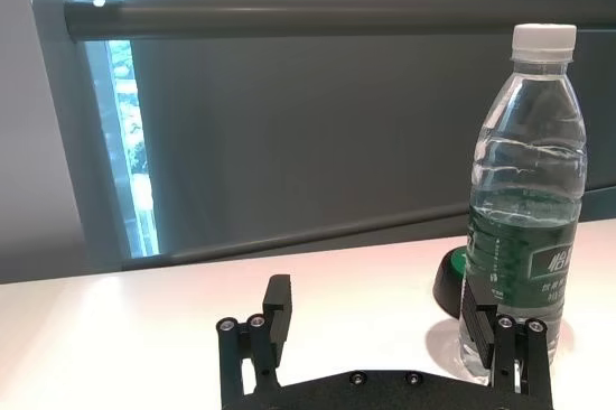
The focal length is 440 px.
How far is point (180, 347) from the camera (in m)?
0.32
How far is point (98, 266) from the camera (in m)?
0.48
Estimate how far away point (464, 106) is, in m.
0.99
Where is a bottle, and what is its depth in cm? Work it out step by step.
Position in the image: (531, 158)
Edge pixels: (471, 179), (581, 196)
Apparent size = sqrt((581 - 471)^2 + (196 - 179)^2) = 111 px
Real size ≈ 6.0 cm
Depth = focal length * real size / apparent size = 440 * 6.0 / 111 = 23.8 cm
